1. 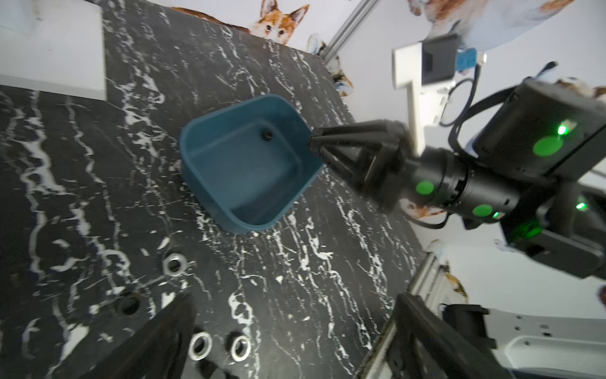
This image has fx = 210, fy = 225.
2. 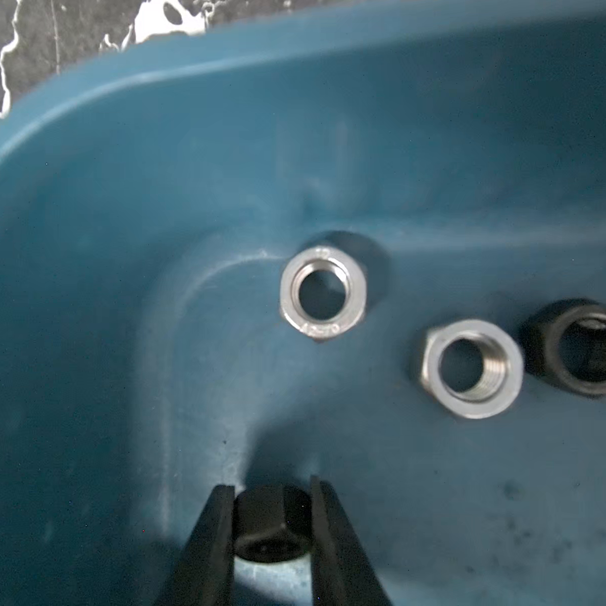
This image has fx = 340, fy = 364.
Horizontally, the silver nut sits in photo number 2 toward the right.
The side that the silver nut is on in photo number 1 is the left.
